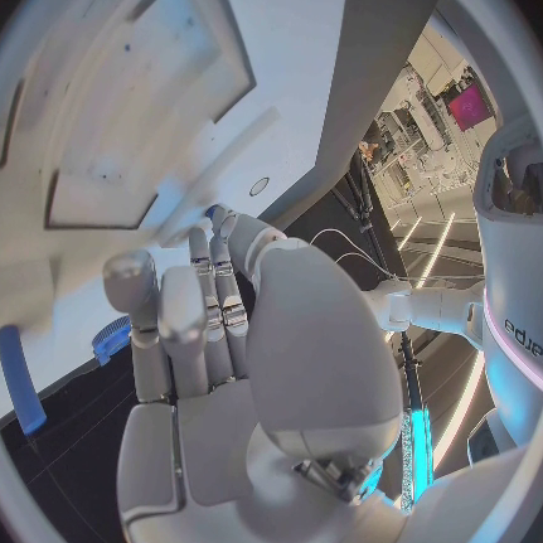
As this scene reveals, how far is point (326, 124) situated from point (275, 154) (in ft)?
0.225

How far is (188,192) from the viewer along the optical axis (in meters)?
0.092

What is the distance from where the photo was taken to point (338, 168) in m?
0.378

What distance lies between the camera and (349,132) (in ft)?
0.686

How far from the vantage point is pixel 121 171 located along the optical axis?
0.035m

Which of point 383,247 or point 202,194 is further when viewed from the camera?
point 383,247

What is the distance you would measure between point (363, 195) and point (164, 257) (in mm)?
697

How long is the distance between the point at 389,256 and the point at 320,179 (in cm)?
128.7

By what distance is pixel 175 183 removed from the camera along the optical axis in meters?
0.079

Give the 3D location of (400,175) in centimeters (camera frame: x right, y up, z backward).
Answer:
(266.8, 159.6, -271.9)

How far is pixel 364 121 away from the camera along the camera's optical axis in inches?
8.05

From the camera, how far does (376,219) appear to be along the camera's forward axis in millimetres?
1224

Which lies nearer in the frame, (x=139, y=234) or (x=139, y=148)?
(x=139, y=148)

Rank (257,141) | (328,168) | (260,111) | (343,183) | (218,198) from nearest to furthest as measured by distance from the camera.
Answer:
(260,111) < (257,141) < (218,198) < (328,168) < (343,183)

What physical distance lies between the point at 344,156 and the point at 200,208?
33.4cm

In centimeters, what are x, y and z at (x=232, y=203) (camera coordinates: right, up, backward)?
(-3.5, 4.9, -14.5)

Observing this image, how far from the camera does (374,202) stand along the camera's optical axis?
1231 millimetres

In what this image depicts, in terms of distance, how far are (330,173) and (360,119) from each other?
0.582ft

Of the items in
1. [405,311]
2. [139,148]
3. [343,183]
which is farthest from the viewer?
[343,183]

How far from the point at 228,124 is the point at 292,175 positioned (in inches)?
5.91

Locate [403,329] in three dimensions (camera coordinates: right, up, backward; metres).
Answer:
(0.377, -0.129, -0.385)

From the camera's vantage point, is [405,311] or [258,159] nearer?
[258,159]

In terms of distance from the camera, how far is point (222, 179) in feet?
0.350
